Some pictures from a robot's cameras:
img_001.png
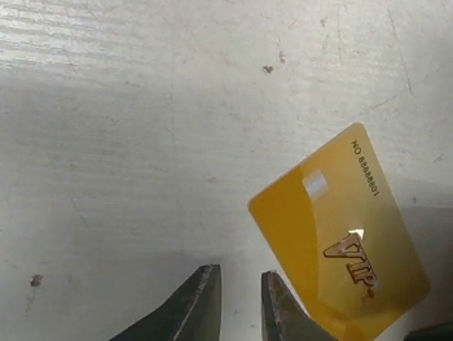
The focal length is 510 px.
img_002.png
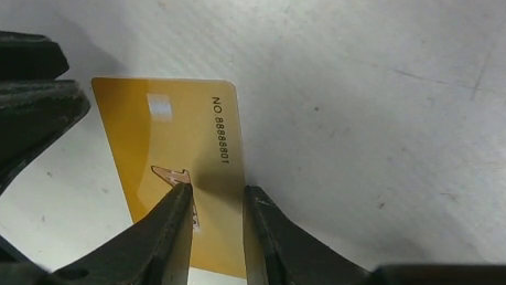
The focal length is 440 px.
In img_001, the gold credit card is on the right.
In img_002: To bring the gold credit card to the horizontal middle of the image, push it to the right.
